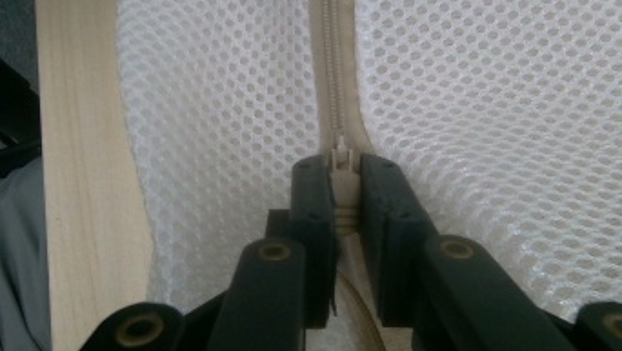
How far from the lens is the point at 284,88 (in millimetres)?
114

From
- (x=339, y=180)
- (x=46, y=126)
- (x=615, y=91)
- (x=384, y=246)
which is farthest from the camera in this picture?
(x=46, y=126)

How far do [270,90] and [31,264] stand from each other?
0.521 ft

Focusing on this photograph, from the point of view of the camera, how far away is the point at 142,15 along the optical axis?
4.73 inches

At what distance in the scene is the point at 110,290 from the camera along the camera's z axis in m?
0.129

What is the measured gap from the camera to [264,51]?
0.118 meters

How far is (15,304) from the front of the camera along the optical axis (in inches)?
7.26

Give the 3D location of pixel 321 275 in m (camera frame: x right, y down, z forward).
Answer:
(0.002, 0.019, 0.075)

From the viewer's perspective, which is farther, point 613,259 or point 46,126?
point 46,126

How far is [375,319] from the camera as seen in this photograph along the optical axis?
9.3 cm

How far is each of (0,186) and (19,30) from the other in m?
1.038

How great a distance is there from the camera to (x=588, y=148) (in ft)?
0.328

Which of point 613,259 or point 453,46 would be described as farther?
point 453,46

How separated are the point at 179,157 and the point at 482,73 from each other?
0.282 ft

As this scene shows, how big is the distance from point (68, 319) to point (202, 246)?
67 millimetres

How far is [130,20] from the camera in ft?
0.394

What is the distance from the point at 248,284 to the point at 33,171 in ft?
0.681

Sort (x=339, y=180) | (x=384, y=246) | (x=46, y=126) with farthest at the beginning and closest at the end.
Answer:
1. (x=46, y=126)
2. (x=339, y=180)
3. (x=384, y=246)

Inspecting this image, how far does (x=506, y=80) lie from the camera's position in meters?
0.112

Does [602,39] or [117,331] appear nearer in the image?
[117,331]

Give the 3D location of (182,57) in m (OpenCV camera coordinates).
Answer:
(-0.038, -0.035, 0.115)

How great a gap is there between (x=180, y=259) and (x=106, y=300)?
0.050 meters

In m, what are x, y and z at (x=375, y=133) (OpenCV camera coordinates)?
(0.018, -0.012, 0.109)
